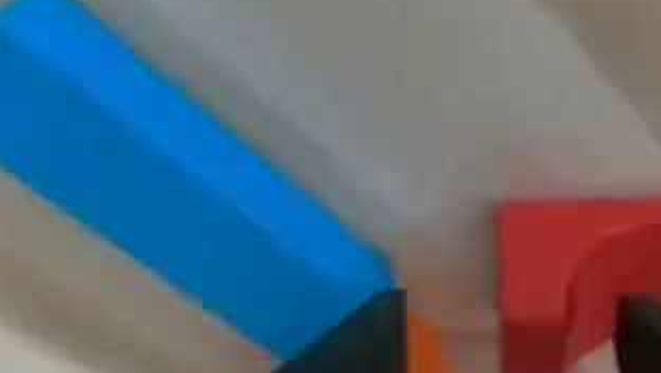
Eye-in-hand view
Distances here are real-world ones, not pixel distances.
1. Let me check the distance from the spot at pixel 35,363 to the spot at pixel 657,265. Reply in plain English.
Estimated: 13.7cm.
2. Let me check the distance from the spot at pixel 218,278 to the spot at pixel 357,116. Reply in plain English.
Estimated: 3.5cm.
3. Let me check the distance from the spot at pixel 470,75 to the spot at pixel 299,37. Reply in plain English.
Estimated: 2.7cm.
